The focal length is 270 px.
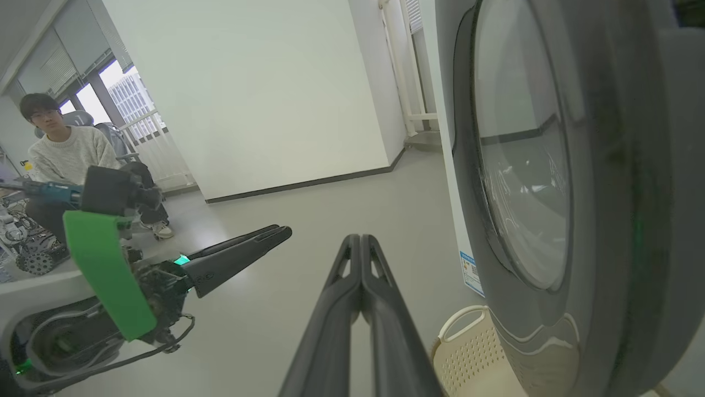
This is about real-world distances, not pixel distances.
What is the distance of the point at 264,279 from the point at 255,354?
34.3 cm

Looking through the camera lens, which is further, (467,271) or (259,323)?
(259,323)

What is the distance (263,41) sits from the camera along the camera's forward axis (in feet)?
5.525

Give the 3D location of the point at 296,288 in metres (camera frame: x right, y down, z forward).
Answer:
(-0.188, 0.307, 0.904)

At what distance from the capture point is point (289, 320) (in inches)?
30.35

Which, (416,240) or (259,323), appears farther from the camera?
(416,240)

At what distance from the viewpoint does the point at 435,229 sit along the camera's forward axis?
98.3cm

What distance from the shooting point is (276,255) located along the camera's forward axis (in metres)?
1.164

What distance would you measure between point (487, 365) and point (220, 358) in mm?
665

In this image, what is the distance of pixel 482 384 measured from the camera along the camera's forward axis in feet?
1.567

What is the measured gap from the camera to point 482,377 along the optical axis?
48.6 cm

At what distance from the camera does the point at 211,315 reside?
900mm

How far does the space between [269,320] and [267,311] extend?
4.1 centimetres

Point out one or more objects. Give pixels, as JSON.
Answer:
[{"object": "person", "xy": [61, 154]}]

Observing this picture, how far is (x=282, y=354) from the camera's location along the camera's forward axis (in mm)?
670

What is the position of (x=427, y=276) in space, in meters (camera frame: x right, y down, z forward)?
(0.214, 0.226, 0.767)

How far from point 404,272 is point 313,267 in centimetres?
35.3
